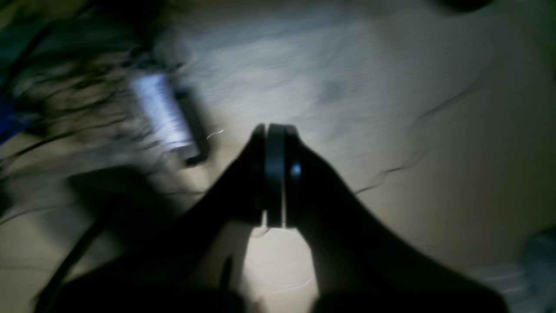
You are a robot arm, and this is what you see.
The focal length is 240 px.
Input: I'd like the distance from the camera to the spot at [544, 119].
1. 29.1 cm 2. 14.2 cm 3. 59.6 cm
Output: 1
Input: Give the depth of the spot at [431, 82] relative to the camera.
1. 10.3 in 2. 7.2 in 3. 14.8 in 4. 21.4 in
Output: 1
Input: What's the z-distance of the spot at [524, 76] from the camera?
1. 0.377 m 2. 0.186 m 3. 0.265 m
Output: 3
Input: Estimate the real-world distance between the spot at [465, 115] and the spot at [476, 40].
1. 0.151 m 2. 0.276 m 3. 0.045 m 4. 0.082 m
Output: 4
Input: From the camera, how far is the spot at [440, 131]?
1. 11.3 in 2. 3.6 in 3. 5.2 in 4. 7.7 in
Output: 1
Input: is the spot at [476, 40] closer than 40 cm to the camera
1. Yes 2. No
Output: 1
